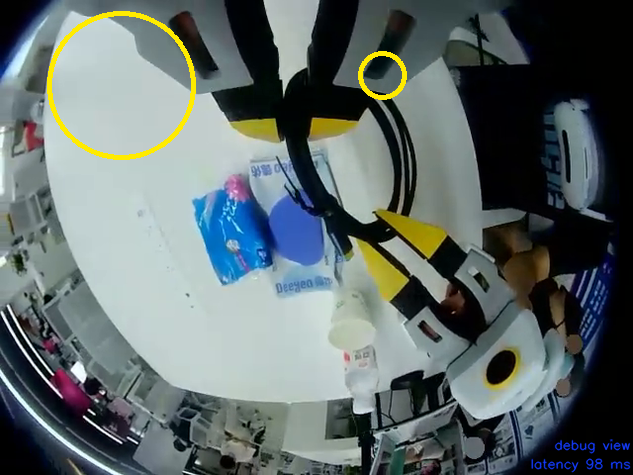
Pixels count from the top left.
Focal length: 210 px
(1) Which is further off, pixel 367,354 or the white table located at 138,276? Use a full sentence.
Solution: In this photo, of pixel 367,354 and the white table located at 138,276, the more distant one is the white table located at 138,276.
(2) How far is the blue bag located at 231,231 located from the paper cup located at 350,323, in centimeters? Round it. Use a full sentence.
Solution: Measured in 3D, the distance from the blue bag located at 231,231 to the paper cup located at 350,323 is 20 centimetres.
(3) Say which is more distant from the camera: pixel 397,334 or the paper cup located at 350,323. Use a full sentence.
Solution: From the camera's viewpoint, the farther of pixel 397,334 and the paper cup located at 350,323 is pixel 397,334.
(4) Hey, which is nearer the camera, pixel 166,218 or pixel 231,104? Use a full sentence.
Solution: Comparing pixel 166,218 and pixel 231,104, the smaller distance from the camera belongs to pixel 231,104.
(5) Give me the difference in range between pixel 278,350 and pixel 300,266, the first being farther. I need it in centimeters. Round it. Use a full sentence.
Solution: Measured from the camera, pixel 278,350 sits behind pixel 300,266 by 11 centimetres.
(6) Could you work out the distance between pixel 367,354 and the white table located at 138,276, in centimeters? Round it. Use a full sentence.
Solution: The Euclidean distance from pixel 367,354 to the white table located at 138,276 measures 52 centimetres.
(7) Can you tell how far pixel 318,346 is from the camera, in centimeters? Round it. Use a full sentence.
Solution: Relative to the camera, pixel 318,346 sits at a depth of 40 centimetres.
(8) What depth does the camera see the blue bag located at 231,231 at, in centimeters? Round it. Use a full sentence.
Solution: The range from the camera to the blue bag located at 231,231 is 26 centimetres.
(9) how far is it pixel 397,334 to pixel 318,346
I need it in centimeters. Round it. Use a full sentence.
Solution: In the real scene, pixel 397,334 and pixel 318,346 are separated by 17 centimetres, point to point.
